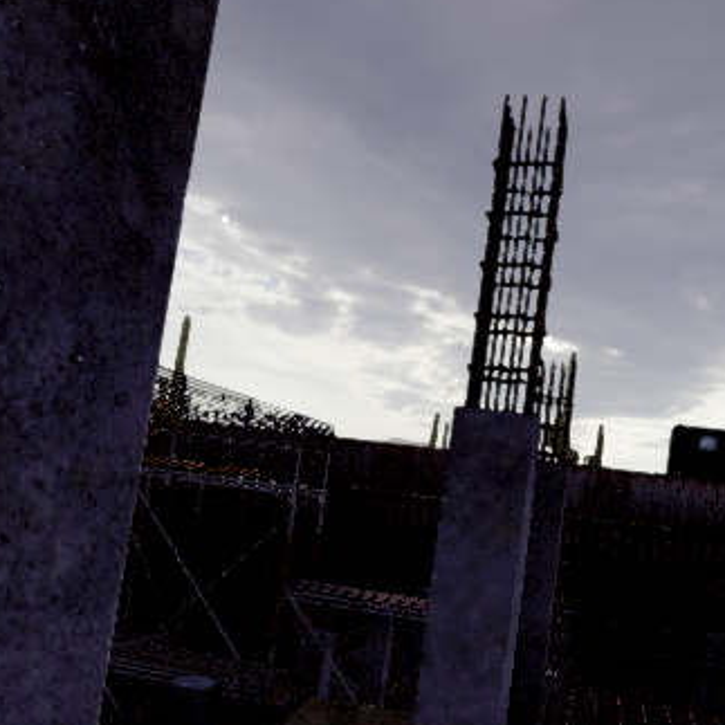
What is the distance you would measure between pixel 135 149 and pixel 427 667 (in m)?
4.79

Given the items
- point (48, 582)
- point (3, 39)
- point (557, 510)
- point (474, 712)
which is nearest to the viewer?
point (3, 39)

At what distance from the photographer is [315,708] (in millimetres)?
10705

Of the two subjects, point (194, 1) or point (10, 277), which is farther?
point (194, 1)

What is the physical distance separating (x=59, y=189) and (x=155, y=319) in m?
0.20

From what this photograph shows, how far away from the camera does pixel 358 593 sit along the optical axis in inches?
556

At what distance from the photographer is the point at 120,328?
86cm

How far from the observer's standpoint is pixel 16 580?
2.41ft

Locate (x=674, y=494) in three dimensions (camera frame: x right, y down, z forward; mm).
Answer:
(13498, 5772, 28969)

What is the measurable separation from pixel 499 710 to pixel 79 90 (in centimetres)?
492

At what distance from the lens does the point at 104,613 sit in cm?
85

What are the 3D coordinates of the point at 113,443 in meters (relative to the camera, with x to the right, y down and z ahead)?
(-0.28, 0.10, 0.86)

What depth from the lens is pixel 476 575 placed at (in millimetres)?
4960

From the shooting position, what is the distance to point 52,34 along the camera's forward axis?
755 millimetres

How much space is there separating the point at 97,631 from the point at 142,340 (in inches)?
13.5

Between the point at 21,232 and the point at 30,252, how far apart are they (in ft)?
0.07

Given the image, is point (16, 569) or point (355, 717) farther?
point (355, 717)

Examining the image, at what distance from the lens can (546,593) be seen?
9.39 metres

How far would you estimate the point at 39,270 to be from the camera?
2.45 feet

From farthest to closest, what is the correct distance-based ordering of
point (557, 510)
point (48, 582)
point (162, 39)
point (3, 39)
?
point (557, 510)
point (162, 39)
point (48, 582)
point (3, 39)

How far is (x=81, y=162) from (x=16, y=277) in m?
0.15

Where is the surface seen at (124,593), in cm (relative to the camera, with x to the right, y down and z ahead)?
(-590, 599, 1867)

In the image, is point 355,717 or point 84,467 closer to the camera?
point 84,467
